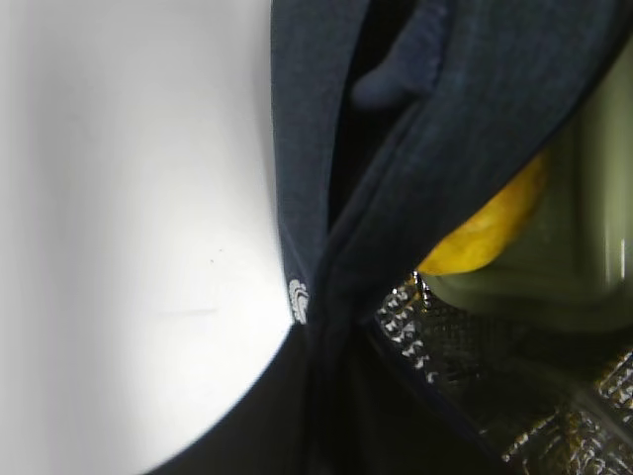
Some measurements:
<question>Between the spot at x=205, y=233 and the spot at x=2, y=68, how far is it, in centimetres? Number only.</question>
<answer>13.5</answer>
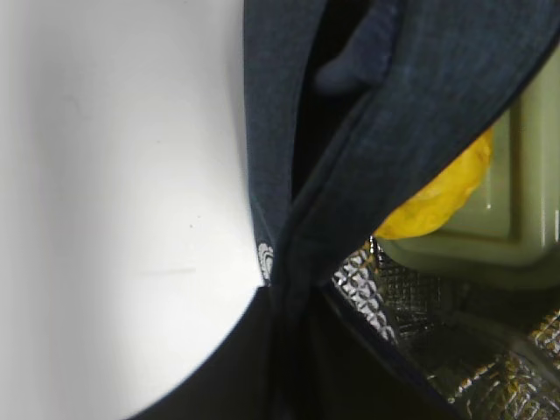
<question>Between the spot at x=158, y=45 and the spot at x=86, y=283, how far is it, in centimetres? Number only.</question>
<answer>15.2</answer>
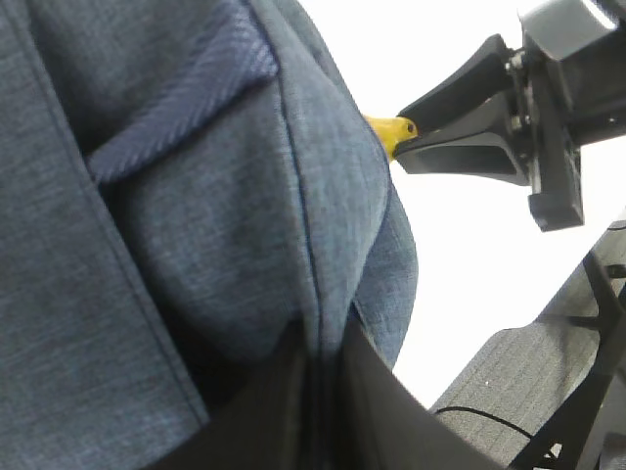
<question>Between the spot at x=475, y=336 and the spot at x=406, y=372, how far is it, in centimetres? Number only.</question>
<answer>8.2</answer>
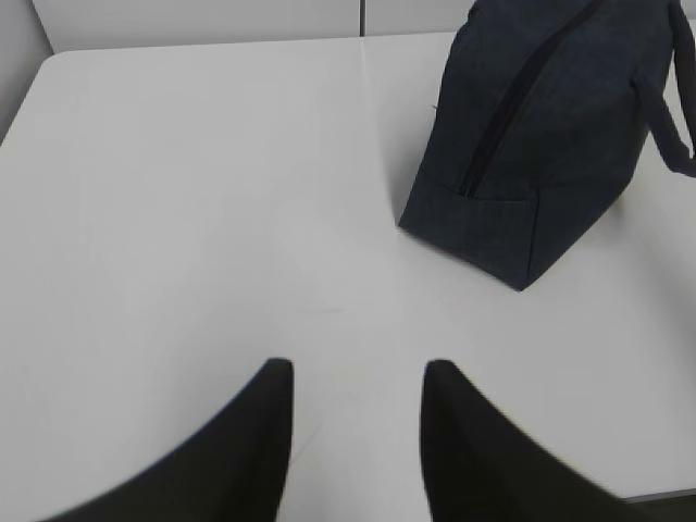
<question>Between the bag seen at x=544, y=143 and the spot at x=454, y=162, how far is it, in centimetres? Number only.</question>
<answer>6.3</answer>
